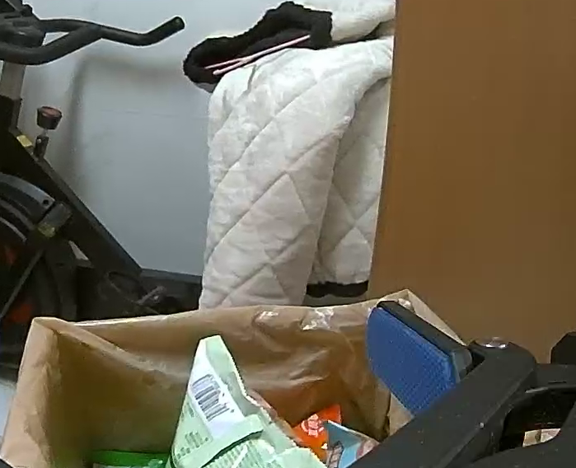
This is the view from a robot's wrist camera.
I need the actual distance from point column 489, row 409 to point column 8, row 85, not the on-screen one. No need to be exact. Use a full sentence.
The actual distance between point column 489, row 409 and point column 8, row 85 is close to 1.33 m.
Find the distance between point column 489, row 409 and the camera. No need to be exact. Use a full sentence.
From the lens, point column 489, row 409 is about 0.08 m away.
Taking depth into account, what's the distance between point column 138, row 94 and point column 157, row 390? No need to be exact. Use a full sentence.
Going straight from point column 138, row 94 to point column 157, row 390 covers 1.12 m.
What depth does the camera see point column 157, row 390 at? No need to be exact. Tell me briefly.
The depth of point column 157, row 390 is 0.47 m.
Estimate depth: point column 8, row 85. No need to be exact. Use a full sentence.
In camera coordinates, point column 8, row 85 has a depth of 1.21 m.
